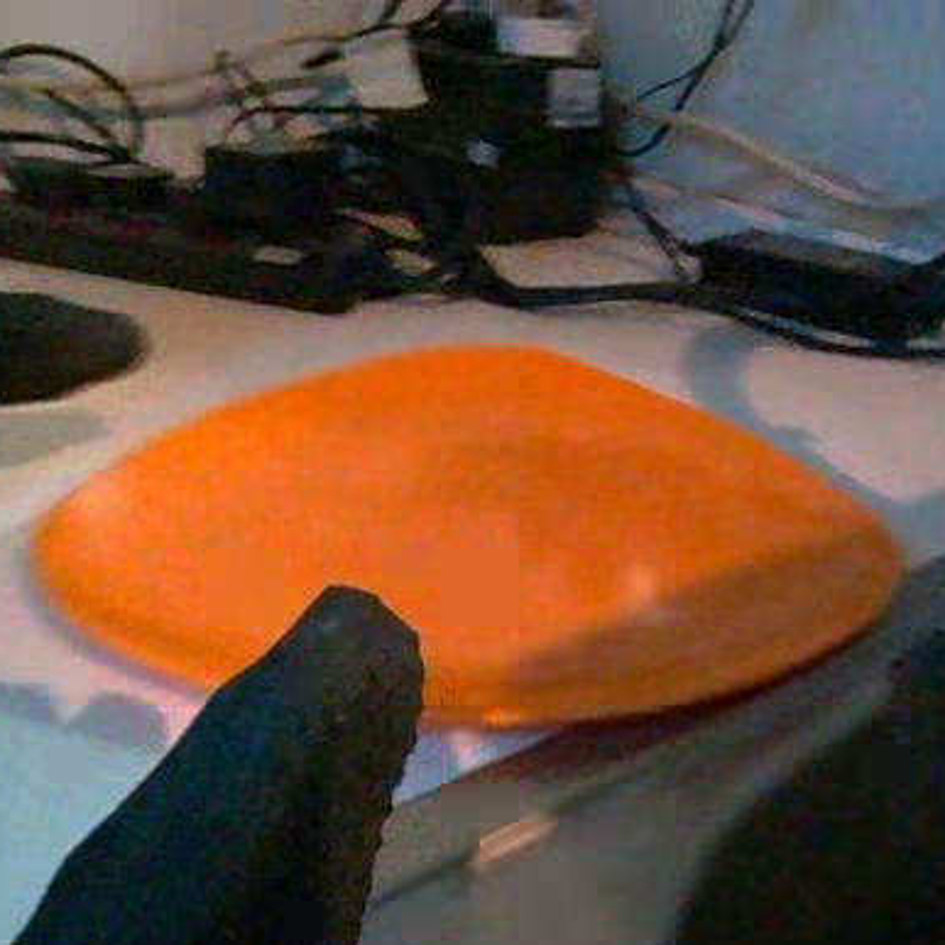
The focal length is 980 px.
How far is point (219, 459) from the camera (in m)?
0.303
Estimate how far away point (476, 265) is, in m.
0.519
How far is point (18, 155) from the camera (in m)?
0.545
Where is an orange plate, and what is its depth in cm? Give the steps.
Pixel: (686, 601)
Opposite edges: (37, 536), (887, 536)
Size in pixels = 887 - 37 = 850 px
Physical size ≈ 22.7 cm
Distance from the camera = focal length × physical size / size in pixels = 980 × 22.7 / 850 = 26.2 cm
